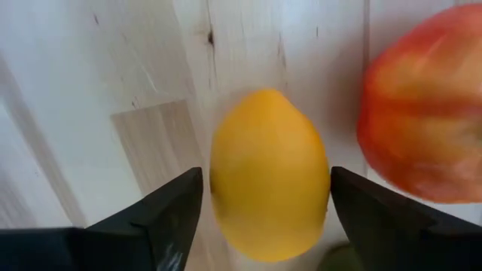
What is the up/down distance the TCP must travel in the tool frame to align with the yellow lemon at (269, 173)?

up 1.2 centimeters

